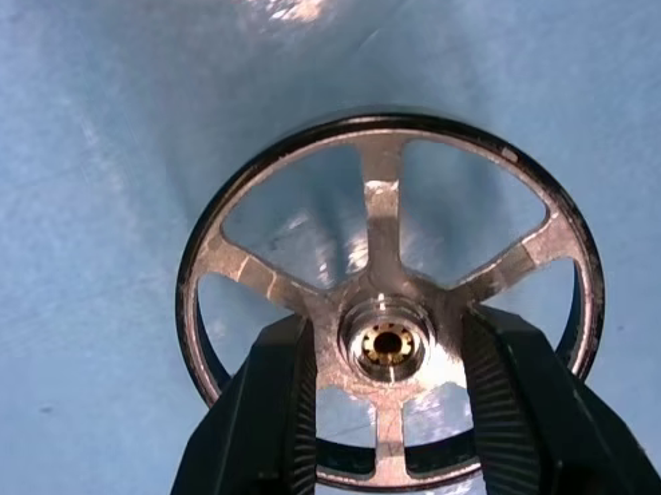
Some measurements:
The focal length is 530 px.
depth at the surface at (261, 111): 13 centimetres
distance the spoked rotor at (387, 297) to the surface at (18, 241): 10 centimetres
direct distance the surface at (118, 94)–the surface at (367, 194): 7 centimetres
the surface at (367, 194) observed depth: 9 centimetres
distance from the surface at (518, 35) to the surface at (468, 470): 10 centimetres
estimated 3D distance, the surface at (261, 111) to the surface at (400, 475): 9 centimetres
